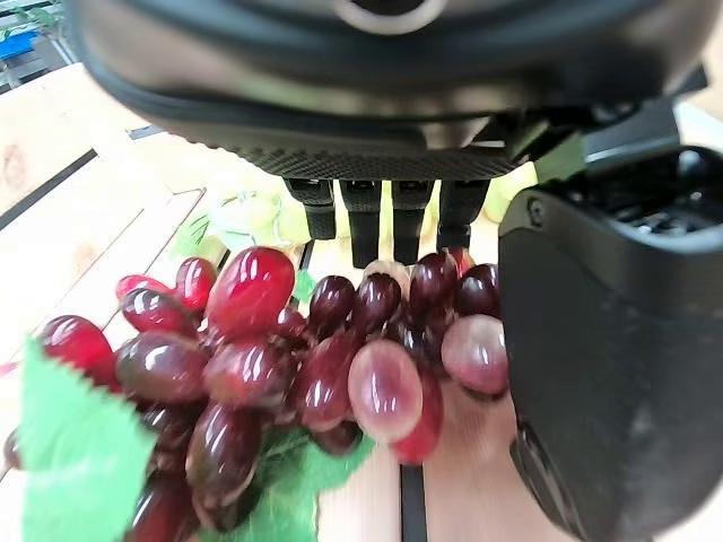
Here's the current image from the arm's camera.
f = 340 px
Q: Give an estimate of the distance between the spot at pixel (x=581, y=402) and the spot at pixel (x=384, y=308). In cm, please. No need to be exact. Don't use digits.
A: eight centimetres
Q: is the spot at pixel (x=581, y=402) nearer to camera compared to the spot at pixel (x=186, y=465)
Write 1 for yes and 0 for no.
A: 1
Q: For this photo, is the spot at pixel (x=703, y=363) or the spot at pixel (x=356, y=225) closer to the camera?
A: the spot at pixel (x=703, y=363)
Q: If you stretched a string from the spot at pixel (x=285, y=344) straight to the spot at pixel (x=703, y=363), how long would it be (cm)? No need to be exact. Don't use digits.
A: eleven centimetres
